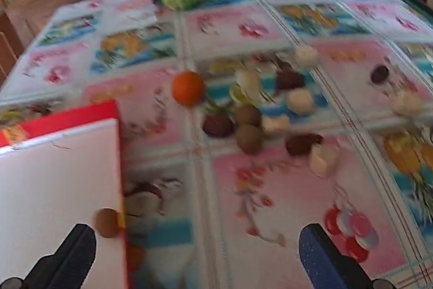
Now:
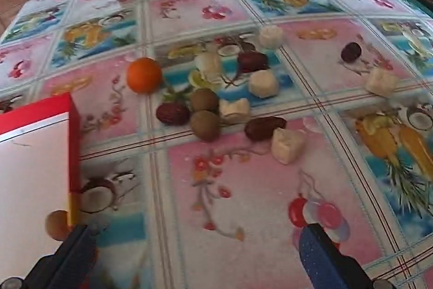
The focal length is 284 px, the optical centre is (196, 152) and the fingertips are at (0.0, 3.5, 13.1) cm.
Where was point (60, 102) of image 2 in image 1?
[105, 108]
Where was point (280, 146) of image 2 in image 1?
[318, 160]
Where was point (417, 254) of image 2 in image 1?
out of view
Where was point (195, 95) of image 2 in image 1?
[239, 110]
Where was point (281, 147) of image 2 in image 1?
[319, 162]
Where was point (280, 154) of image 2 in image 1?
[317, 168]
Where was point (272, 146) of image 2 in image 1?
[310, 160]
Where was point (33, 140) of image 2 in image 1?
[74, 144]
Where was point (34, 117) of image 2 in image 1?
[77, 121]
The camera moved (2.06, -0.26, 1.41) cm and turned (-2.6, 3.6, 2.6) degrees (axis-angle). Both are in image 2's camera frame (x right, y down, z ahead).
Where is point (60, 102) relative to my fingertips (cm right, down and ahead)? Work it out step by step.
In image 1: (105, 108)
Lens distortion: too large to triangulate
Depth ~ 23.5 cm
Right of the camera ~ -12.3 cm
Down from the camera ~ -4.6 cm
Offset = (right, down, depth) - fingertips = (-12.3, -4.6, 23.5) - (0.0, 3.5, 13.1) = (-12.3, -8.1, 10.4) cm
Would the fingertips close on that exact spot? no
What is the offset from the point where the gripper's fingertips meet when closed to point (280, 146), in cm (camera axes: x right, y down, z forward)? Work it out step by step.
In image 1: (318, 160)
Lens distortion: too large to triangulate
Depth ~ 18.7 cm
Right of the camera ~ 5.7 cm
Down from the camera ~ -0.4 cm
Offset = (right, down, depth) - fingertips = (5.7, -0.4, 18.7) - (0.0, 3.5, 13.1) = (5.7, -3.9, 5.6) cm
Would the fingertips close on that exact spot? no
